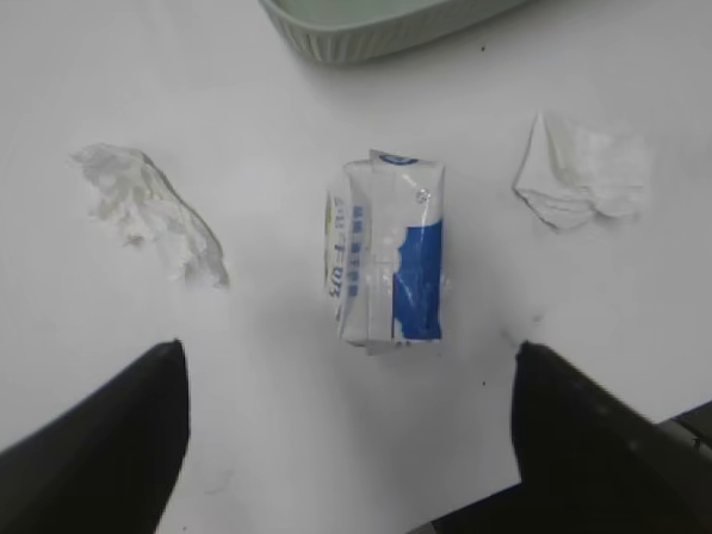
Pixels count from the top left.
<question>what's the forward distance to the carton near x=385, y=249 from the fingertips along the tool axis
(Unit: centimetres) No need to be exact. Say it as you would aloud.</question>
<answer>Nine centimetres.</answer>
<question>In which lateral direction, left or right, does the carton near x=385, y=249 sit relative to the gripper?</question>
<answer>Right.</answer>
